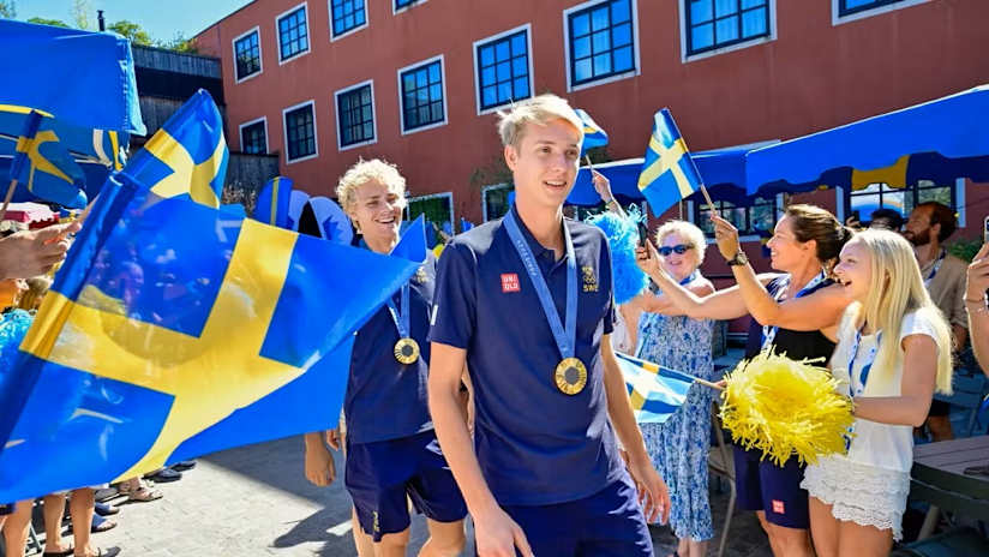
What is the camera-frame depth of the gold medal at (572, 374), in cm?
200.4
